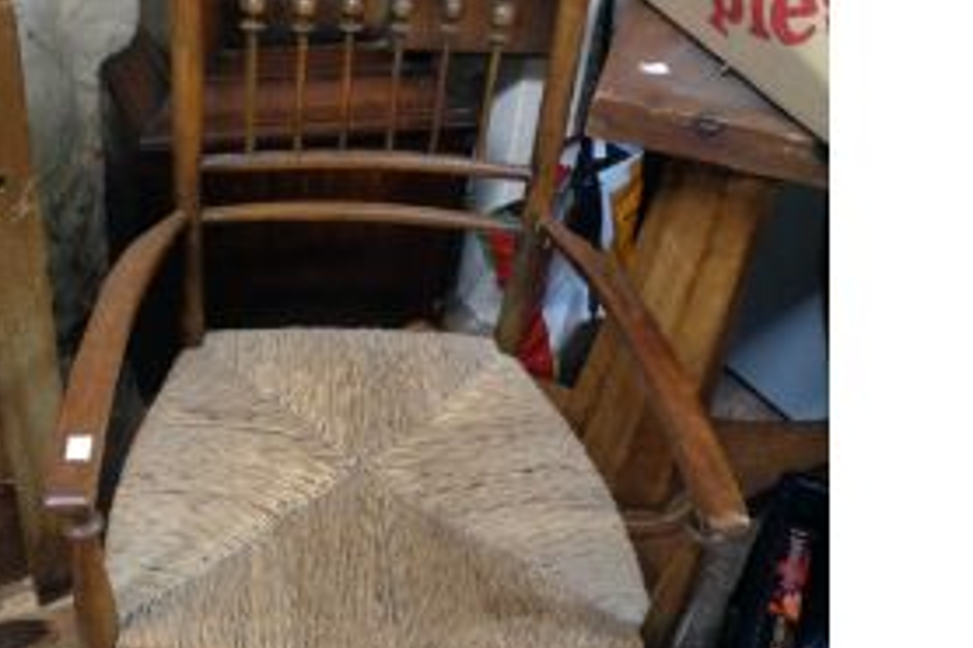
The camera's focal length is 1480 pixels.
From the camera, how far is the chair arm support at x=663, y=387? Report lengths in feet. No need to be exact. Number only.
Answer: 4
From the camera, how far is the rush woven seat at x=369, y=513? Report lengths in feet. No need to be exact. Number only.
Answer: 5
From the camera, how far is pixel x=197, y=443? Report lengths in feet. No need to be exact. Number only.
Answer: 5
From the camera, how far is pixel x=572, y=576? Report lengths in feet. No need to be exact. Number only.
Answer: 4
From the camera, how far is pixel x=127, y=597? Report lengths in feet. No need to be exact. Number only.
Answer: 4
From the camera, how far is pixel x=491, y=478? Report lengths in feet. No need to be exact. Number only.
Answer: 5
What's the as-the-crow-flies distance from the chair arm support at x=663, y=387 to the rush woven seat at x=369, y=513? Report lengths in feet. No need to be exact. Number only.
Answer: 1
